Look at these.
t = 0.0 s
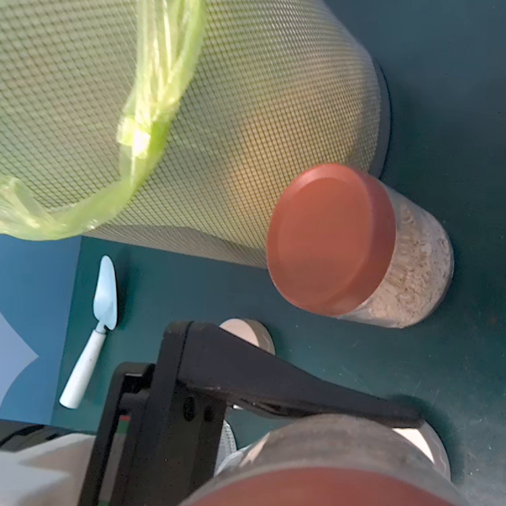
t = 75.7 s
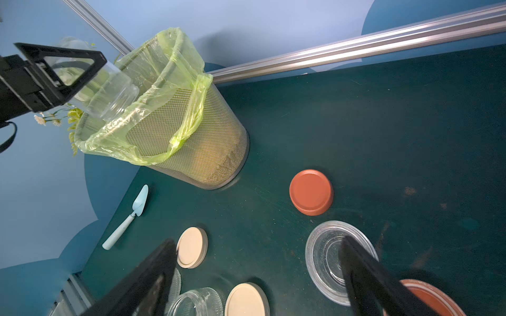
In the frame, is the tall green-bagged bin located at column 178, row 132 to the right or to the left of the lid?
left
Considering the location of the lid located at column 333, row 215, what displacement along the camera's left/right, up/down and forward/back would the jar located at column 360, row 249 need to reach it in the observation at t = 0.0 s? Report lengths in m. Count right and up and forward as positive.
(-0.014, 0.019, 0.014)
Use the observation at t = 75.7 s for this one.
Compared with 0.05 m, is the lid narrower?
No
